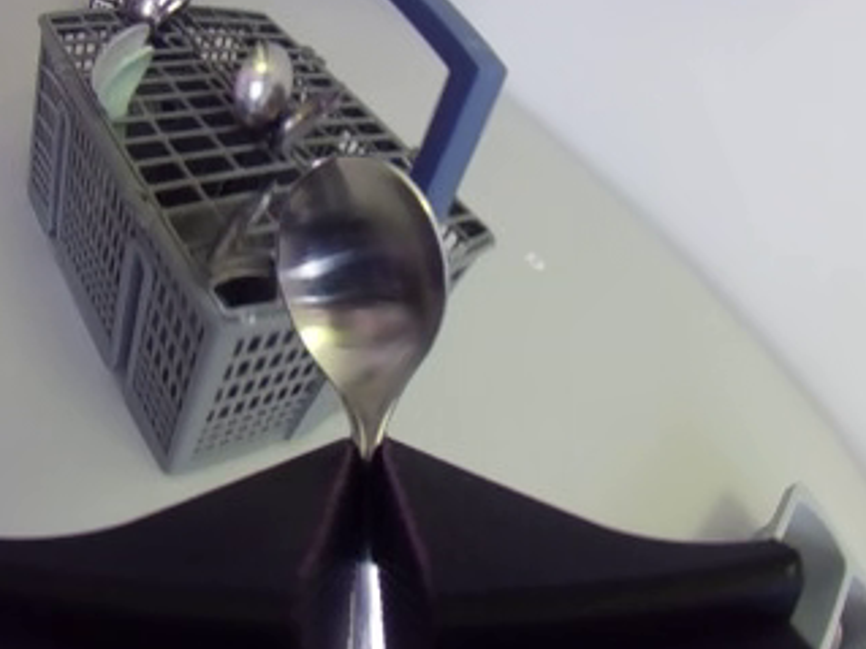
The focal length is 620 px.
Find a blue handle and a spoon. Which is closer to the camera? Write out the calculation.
Blue handle: pixel (473, 66), depth ≈ 17.3 cm
Spoon: pixel (359, 338), depth ≈ 9.9 cm
Compare the depths: 9.9 < 17.3
Closer to the camera: spoon
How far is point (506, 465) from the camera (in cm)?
35.0
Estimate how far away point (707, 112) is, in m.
0.62
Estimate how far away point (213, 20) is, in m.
0.32
